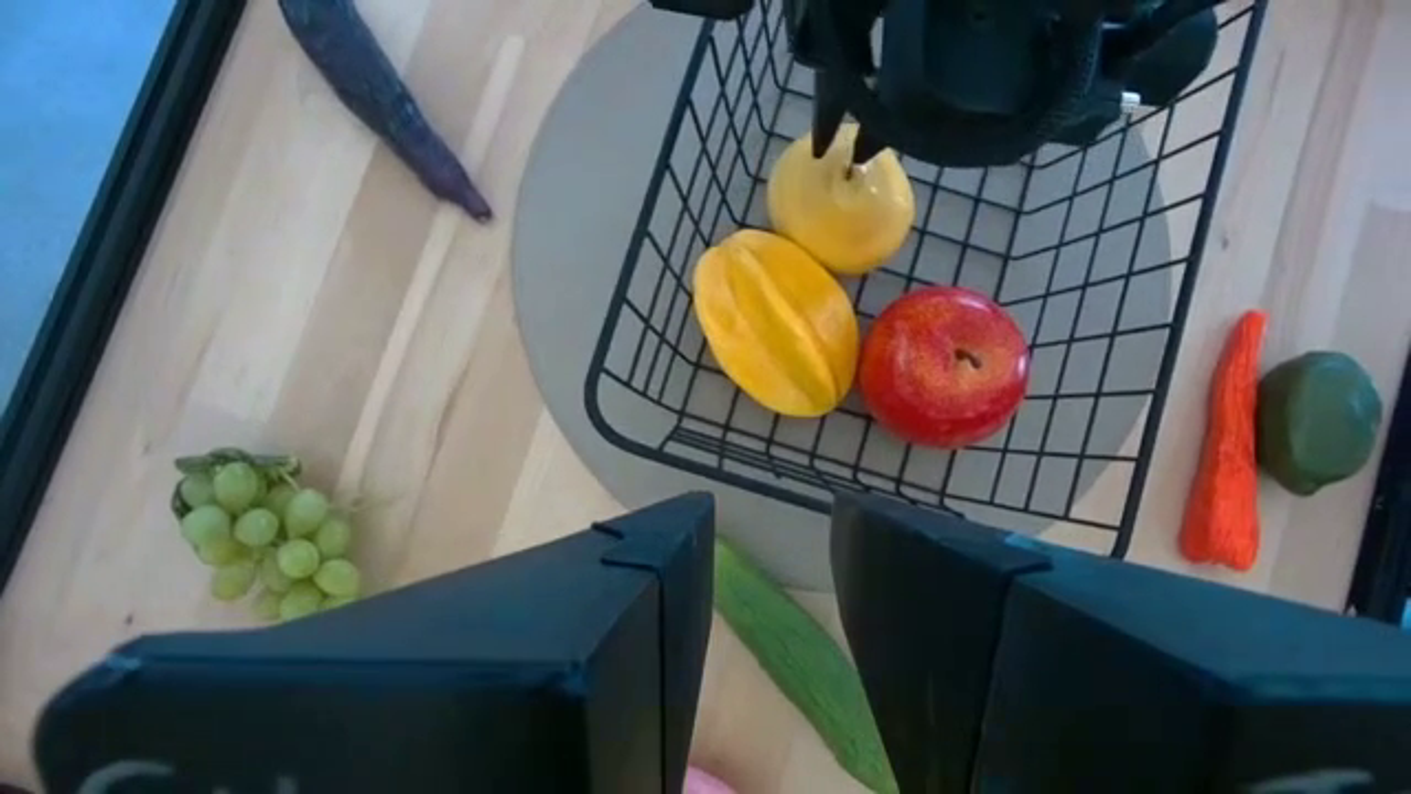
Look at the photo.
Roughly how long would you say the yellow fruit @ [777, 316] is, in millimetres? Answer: ~100 mm.
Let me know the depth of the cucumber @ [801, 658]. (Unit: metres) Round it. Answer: ~0.36 m.
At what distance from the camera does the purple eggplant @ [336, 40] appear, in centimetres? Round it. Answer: ~38 cm.
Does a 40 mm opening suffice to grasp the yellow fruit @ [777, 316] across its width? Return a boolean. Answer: False
